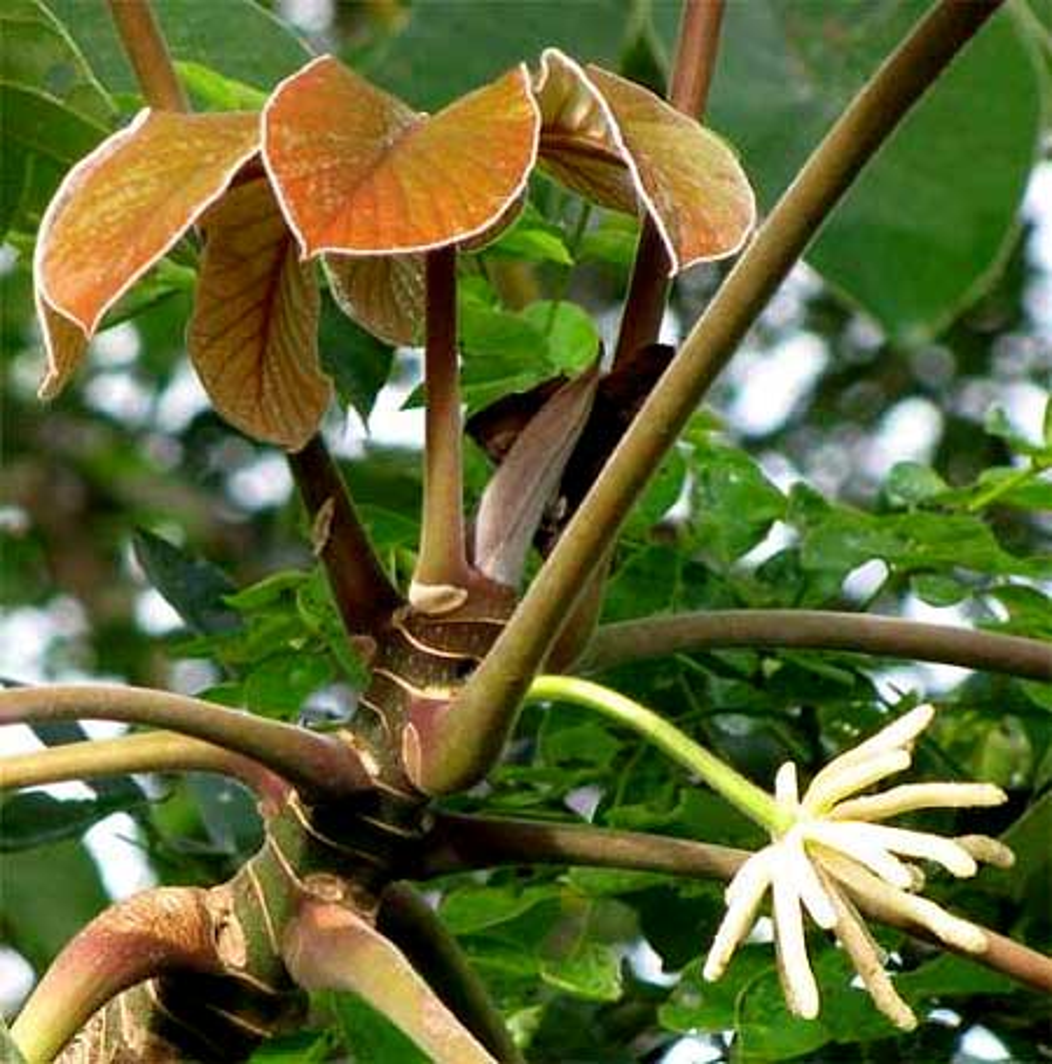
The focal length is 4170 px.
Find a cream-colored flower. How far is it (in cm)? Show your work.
Pixel: (854, 866)
Endpoints: (716, 978), (933, 709)
Apparent size = √((933 - 716)² + (978 - 709)²) = 346 px
Physical size ≈ 10.0 cm
Depth = focal length · physical size / apparent size = 4170 · 10.0 / 346 = 120.5 cm
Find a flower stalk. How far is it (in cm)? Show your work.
Pixel: (665, 742)
Endpoints: (538, 676), (786, 817)
Apparent size = √((786 - 538)² + (817 - 676)²) = 285 px
Physical size ≈ 8.5 cm
Depth = focal length · physical size / apparent size = 4170 · 8.5 / 285 = 124.4 cm
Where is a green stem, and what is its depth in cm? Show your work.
Pixel: (443, 450)
Endpoints: (443, 249), (443, 609)
Apparent size = 609 - 249 = 360 px
Physical size ≈ 11.2 cm
Depth = focal length · physical size / apparent size = 4170 · 11.2 / 360 = 129.7 cm
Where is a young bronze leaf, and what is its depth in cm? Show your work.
Pixel: (393, 162)
Endpoints: (267, 162), (534, 160)
Apparent size = √((534 - 267)² + (162 - 160)²) = 267 px
Physical size ≈ 7.5 cm
Depth = focal length · physical size / apparent size = 4170 · 7.5 / 267 = 117.1 cm
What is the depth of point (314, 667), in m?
1.544
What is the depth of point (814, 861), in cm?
121.3
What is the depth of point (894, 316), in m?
1.179
